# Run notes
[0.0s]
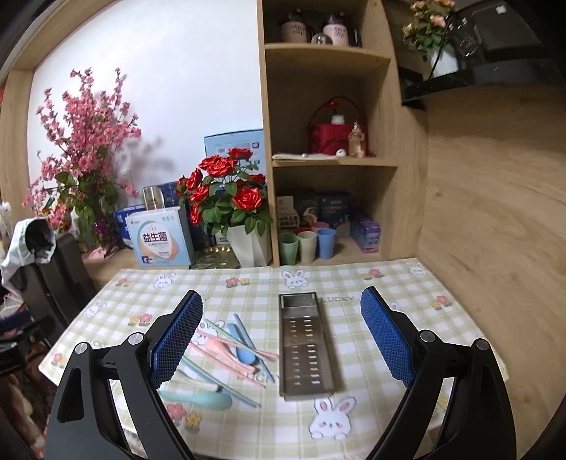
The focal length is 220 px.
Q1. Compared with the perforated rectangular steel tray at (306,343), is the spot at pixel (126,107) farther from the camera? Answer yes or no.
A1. Yes.

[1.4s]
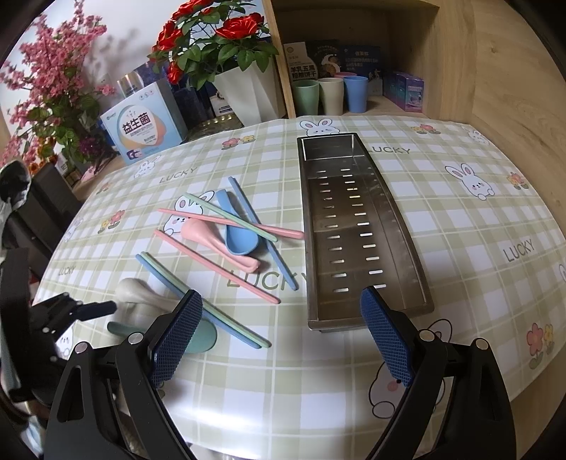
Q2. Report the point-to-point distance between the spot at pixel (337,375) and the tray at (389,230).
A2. 152 mm.

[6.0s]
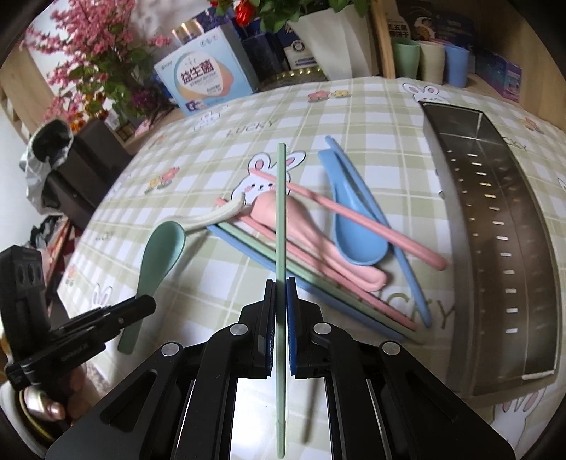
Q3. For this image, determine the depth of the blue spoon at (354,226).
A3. 159 mm.

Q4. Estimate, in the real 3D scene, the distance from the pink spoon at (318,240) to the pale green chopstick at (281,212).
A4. 50 mm.

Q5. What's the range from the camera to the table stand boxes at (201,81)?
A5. 497 mm.

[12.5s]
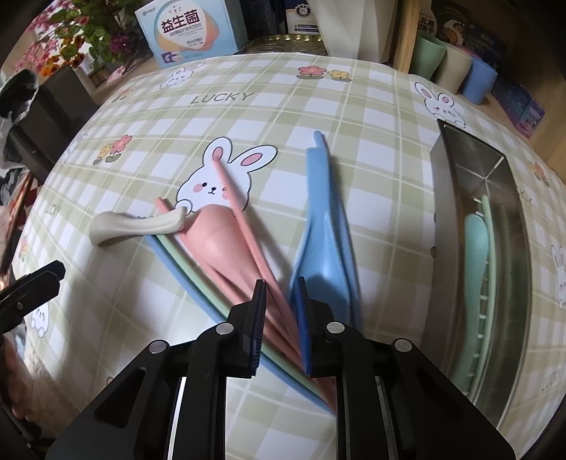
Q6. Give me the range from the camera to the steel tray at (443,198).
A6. 133 mm.

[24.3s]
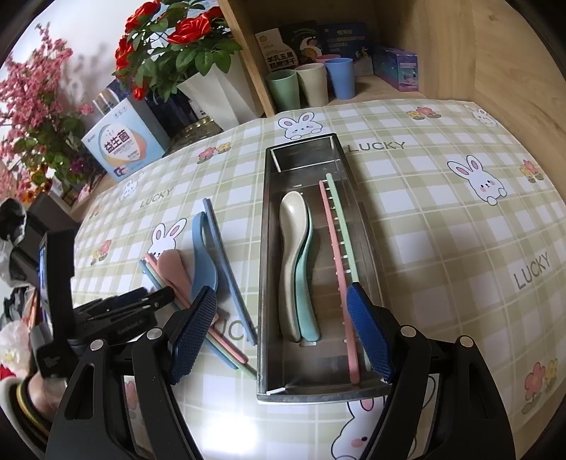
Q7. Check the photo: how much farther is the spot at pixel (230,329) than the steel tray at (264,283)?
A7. 25 mm.

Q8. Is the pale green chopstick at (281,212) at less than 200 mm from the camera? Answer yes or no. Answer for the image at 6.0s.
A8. Yes.

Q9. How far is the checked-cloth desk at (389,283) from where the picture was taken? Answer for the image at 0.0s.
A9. 611 mm.

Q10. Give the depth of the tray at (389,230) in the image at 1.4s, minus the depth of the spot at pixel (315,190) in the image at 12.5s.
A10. 63 mm.

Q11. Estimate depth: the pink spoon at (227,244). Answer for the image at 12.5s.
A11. 138 mm.

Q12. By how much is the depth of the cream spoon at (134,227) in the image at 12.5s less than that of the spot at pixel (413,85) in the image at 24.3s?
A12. 245 mm.

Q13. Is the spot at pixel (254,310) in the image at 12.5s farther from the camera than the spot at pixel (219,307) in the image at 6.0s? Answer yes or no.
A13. No.

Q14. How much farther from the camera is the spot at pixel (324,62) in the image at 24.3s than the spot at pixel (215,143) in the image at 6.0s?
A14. 68 mm.

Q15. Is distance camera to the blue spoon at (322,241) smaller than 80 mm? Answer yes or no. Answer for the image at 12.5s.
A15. No.

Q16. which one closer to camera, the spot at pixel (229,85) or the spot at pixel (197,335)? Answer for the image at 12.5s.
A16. The spot at pixel (197,335).

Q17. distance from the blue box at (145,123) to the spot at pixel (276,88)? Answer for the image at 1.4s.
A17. 433 mm.

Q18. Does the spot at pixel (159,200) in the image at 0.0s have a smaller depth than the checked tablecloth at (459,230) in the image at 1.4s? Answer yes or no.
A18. No.

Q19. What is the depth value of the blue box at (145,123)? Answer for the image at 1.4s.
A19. 543 mm.

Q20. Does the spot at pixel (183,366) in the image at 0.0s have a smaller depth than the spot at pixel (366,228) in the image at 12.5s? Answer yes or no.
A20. No.

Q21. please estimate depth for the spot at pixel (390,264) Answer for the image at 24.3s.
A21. 184 mm.

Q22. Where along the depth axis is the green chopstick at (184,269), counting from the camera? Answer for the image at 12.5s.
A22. 148 mm.

